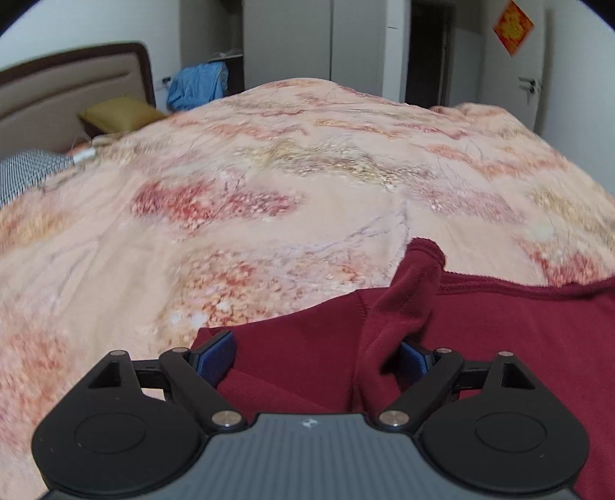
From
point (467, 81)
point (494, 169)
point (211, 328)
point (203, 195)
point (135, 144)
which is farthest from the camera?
point (467, 81)

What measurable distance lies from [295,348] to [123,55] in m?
1.96

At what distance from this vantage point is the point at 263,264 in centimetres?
22.6

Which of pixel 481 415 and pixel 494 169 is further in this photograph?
pixel 494 169

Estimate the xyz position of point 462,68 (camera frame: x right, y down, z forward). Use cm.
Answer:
(202.2, -265.1, 272.7)

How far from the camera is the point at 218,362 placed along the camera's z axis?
12.5cm

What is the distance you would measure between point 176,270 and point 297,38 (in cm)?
270.7

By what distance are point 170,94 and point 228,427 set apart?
2636 mm

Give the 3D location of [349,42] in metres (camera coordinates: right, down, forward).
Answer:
(0.343, -1.998, 1.952)

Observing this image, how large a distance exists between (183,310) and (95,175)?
436mm

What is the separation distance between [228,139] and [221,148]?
0.229 feet

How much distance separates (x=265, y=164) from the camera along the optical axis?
0.41m

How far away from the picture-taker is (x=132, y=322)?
174mm

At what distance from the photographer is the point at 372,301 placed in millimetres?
182

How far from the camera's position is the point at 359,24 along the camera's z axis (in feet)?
5.98

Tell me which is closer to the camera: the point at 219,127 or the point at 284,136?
the point at 284,136

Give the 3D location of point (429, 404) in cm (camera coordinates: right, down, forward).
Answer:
(3.2, 3.7, 6.5)

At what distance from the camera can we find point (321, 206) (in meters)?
0.31

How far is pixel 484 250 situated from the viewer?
0.27 m

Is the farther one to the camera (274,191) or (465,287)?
(274,191)

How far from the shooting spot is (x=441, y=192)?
1.210 feet

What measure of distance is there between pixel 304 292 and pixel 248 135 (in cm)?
49.3

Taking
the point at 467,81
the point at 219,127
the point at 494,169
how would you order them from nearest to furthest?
the point at 494,169
the point at 219,127
the point at 467,81
